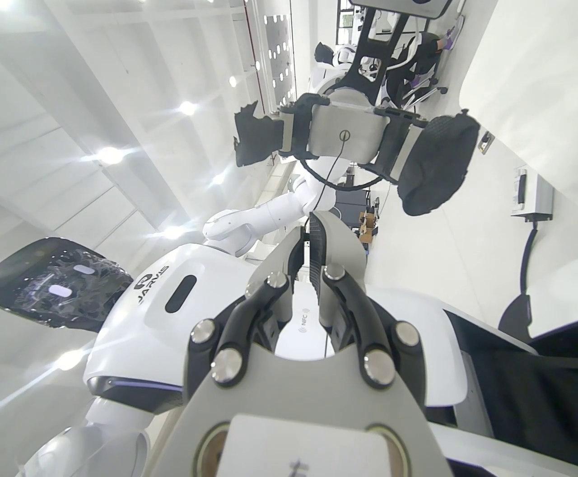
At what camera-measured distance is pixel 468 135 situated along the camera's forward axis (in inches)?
4.17

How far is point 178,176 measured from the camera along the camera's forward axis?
14.005 feet

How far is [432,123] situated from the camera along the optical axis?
0.122 m

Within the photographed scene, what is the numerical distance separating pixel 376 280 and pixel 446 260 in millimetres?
2206

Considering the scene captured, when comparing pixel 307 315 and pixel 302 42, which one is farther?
pixel 302 42

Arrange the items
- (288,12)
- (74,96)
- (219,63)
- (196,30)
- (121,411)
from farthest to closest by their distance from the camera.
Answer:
(288,12)
(219,63)
(196,30)
(74,96)
(121,411)

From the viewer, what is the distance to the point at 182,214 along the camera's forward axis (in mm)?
4571

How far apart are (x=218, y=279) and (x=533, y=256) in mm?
1359

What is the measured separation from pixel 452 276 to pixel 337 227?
1884mm

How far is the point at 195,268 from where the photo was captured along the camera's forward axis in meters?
0.391

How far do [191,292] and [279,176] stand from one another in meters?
6.760

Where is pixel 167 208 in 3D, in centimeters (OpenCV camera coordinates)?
(-296.7, -31.4, 429.0)

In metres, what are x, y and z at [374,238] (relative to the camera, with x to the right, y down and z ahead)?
(1.496, 0.334, 4.440)

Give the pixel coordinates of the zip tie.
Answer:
(331, 166)

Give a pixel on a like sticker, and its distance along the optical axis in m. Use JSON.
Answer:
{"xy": [293, 452], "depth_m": 0.045}

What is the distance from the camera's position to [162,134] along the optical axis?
389.5cm

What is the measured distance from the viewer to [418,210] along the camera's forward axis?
0.447 feet

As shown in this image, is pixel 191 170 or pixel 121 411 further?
pixel 191 170

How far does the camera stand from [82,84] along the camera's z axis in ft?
9.554
